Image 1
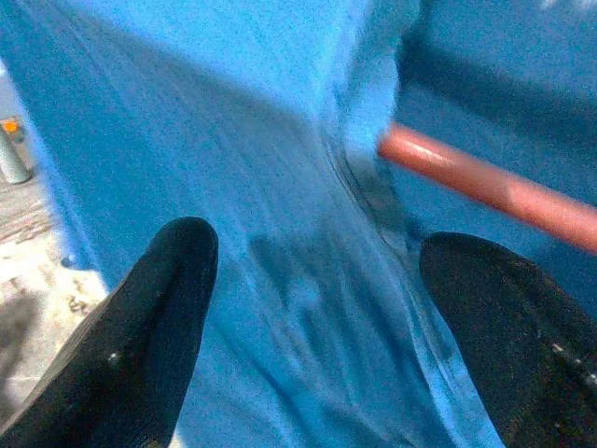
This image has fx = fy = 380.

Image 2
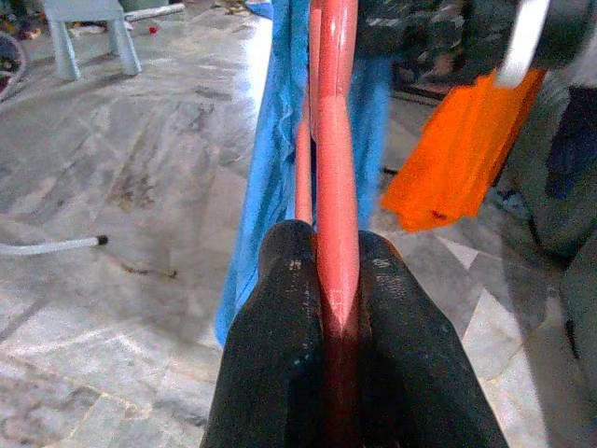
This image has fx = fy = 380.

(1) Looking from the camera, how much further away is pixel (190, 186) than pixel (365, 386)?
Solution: 45.4 in.
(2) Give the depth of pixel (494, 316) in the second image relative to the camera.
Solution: 39.7 in.
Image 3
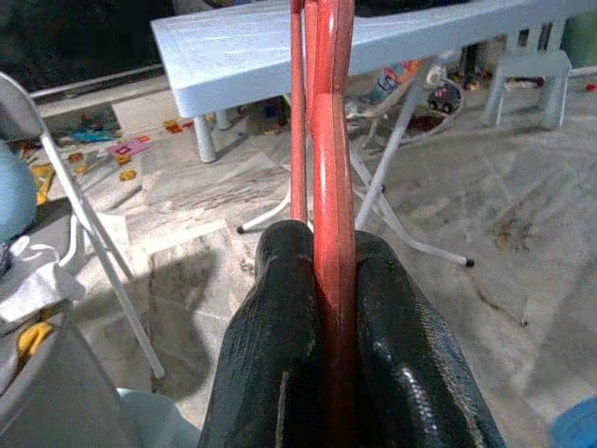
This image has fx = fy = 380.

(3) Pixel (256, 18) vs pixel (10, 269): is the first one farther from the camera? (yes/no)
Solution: Yes.
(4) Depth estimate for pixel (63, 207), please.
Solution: 35.2 in.
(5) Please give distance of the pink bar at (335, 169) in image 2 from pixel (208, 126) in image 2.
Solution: 59.1 in.
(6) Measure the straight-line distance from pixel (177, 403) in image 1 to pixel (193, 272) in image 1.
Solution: 1.0 in.
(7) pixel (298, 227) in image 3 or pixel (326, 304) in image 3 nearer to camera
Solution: Pixel (326, 304) in image 3.
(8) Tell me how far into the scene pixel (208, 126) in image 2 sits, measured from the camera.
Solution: 58.7 in.
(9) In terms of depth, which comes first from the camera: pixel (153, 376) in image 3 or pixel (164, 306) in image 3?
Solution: Pixel (153, 376) in image 3.
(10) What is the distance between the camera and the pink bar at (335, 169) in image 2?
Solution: 3.2 in.
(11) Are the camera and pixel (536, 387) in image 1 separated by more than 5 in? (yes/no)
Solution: No.
